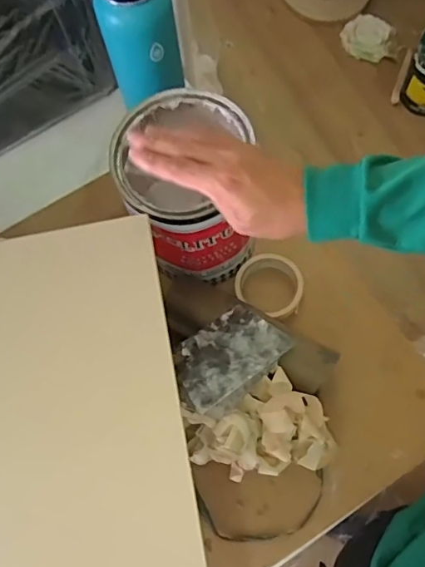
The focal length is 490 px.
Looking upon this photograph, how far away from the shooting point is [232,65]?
5.806ft

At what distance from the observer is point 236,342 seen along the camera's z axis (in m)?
0.620

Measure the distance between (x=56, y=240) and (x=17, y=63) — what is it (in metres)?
0.334

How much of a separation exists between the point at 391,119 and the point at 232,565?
1.582 m

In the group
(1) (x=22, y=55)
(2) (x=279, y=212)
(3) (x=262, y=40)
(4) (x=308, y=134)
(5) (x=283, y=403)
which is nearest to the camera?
(2) (x=279, y=212)

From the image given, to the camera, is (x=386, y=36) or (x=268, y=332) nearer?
(x=268, y=332)

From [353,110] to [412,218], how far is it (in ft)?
4.655

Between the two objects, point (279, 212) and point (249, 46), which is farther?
point (249, 46)

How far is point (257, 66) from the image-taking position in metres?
1.767

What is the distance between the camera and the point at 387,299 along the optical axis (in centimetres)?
148.0

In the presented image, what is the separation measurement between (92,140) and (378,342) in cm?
57.0

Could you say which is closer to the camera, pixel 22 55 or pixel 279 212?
pixel 279 212

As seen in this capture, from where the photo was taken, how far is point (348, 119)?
170.8 centimetres

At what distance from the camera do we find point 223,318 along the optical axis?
25.29 inches

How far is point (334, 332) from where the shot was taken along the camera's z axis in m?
0.710

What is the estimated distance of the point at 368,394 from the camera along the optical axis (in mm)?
659

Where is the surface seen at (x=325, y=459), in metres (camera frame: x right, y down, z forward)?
(0.142, 0.221, 0.583)

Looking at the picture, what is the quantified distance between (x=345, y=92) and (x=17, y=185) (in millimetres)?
1273

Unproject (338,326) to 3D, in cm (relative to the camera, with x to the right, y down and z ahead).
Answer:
(18.8, 6.5, 71.9)

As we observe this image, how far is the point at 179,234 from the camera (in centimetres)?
58.9

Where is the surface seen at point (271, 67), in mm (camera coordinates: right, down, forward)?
(205, -706, 1773)

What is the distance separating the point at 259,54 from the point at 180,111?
1.319 m

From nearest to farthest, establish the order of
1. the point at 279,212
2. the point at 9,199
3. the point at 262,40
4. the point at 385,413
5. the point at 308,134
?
the point at 279,212 → the point at 385,413 → the point at 9,199 → the point at 308,134 → the point at 262,40
